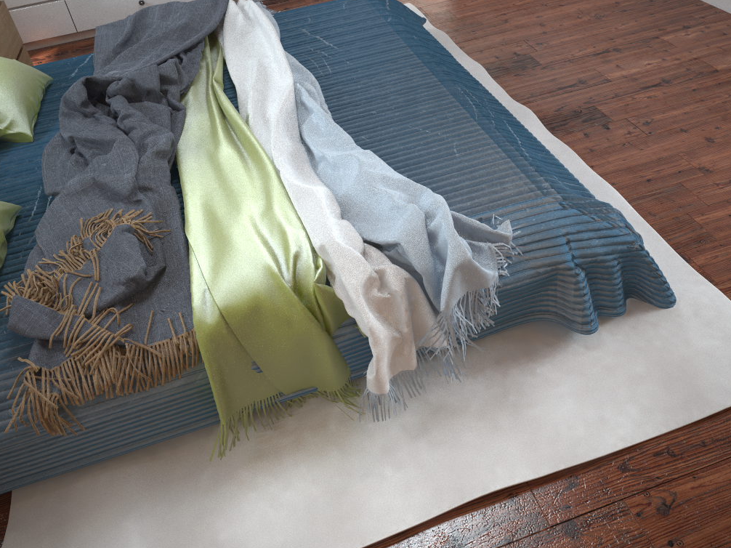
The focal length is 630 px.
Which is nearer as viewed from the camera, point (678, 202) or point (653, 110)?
point (678, 202)

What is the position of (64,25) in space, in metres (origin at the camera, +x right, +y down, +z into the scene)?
(-1.73, -1.41, 3.45)

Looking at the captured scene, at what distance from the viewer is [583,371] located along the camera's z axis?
5.10ft

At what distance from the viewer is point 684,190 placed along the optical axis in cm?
200

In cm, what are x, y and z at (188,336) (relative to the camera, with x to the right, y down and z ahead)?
(-39, 13, 143)

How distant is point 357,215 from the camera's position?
1562 mm

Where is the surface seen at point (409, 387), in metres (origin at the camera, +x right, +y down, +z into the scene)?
(0.11, 0.26, 1.59)

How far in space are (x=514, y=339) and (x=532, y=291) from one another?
15 centimetres

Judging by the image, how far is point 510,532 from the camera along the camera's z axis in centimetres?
136

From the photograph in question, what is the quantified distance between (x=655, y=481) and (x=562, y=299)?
420 mm

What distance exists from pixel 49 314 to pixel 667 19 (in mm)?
2886

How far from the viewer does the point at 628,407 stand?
4.90 ft

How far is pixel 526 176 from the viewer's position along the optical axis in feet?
5.46

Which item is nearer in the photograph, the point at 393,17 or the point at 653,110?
the point at 653,110

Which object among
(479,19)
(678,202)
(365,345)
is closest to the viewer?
(365,345)

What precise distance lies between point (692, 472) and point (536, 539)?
0.36 metres

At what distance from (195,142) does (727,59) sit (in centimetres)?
220

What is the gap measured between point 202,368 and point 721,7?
2.92m

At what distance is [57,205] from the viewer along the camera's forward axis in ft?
5.35

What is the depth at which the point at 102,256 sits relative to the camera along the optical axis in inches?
59.9

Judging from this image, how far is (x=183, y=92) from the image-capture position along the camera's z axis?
2.05 meters

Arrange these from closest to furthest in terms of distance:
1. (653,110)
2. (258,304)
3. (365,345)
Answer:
(258,304) → (365,345) → (653,110)

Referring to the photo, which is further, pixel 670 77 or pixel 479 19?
pixel 479 19
